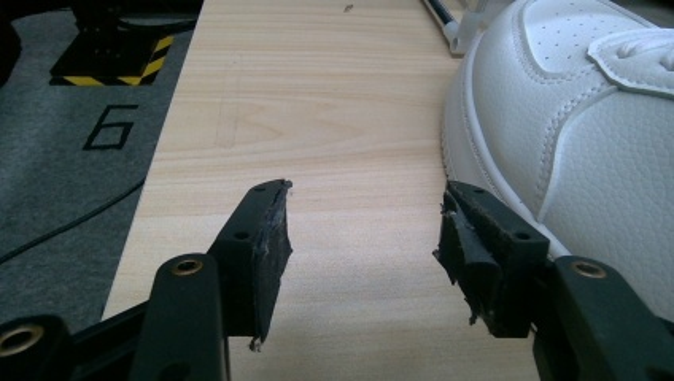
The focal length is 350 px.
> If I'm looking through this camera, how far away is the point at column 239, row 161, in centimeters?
Roughly 16.3 centimeters from the viewpoint.
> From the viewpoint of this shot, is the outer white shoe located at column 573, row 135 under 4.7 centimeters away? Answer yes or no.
no
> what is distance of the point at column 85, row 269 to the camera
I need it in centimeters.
Roughly 76.5 centimeters from the viewpoint.
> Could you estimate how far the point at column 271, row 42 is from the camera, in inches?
9.2 inches.
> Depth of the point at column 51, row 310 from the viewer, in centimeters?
I'd say 70.9 centimeters.
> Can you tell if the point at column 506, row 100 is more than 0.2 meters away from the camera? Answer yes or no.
no
